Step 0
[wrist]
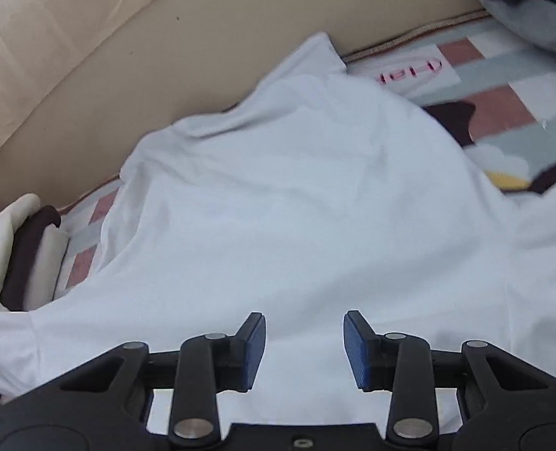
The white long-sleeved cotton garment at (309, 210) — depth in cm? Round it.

33 cm

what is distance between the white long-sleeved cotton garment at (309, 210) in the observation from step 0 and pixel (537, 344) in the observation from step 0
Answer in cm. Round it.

22 cm

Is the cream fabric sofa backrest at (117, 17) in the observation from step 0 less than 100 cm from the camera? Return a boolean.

True

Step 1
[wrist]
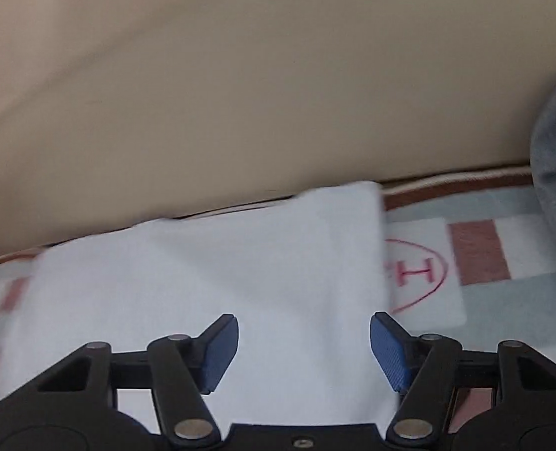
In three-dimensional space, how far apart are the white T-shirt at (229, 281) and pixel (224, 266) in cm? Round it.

2 cm

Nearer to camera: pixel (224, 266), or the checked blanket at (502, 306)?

The checked blanket at (502, 306)

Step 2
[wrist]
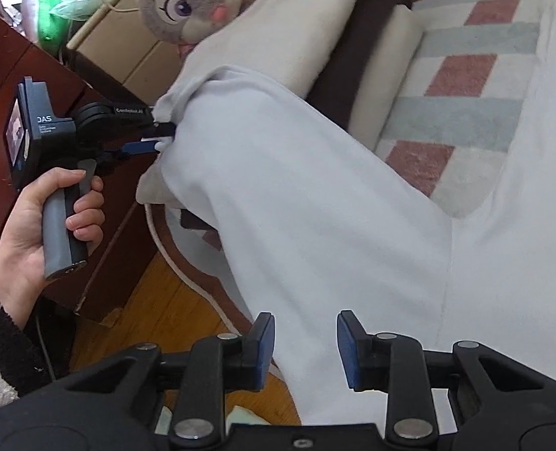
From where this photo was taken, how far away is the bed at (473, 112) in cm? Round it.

29 cm

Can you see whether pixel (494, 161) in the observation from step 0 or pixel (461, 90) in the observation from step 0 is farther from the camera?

Pixel (461, 90) in the observation from step 0

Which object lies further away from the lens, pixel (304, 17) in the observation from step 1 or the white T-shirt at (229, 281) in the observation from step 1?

The white T-shirt at (229, 281) in the observation from step 1

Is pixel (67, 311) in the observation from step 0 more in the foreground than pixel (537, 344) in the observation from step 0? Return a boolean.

False

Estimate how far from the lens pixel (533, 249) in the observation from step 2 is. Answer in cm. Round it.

19 cm

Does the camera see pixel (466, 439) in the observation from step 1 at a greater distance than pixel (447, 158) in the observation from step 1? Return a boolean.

False

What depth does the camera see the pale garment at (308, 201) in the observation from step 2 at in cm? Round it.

26 cm

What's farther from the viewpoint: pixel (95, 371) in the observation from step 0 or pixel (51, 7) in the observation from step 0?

Pixel (51, 7) in the observation from step 0

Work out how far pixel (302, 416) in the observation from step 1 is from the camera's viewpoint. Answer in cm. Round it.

23 cm

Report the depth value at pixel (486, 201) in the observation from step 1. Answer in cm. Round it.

30 cm

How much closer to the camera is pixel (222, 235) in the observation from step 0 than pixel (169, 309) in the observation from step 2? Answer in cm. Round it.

15 cm

